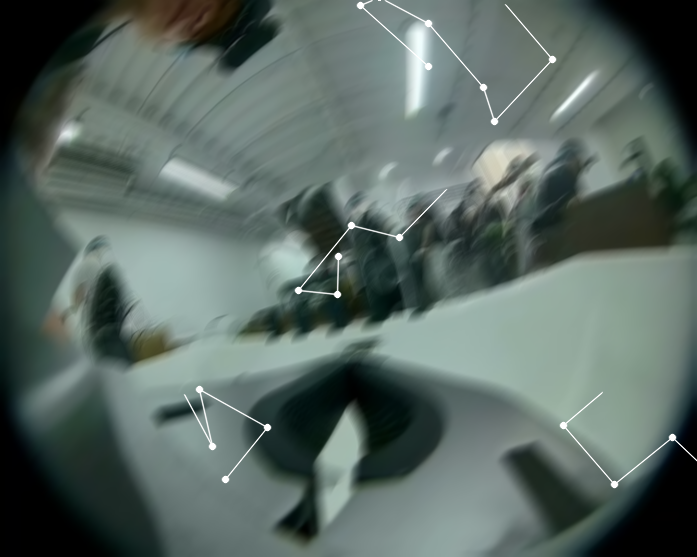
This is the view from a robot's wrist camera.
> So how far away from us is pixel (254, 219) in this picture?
approximately 3.54 m
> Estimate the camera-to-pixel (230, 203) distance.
approximately 2.91 m
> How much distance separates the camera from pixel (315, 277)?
approximately 2.45 m
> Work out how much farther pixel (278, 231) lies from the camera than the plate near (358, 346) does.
approximately 4.14 m
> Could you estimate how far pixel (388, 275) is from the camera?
approximately 1.71 m
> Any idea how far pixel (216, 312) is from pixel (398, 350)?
approximately 3.80 m
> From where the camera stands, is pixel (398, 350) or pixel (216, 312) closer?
pixel (398, 350)
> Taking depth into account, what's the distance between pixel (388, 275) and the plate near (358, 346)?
approximately 1.43 m
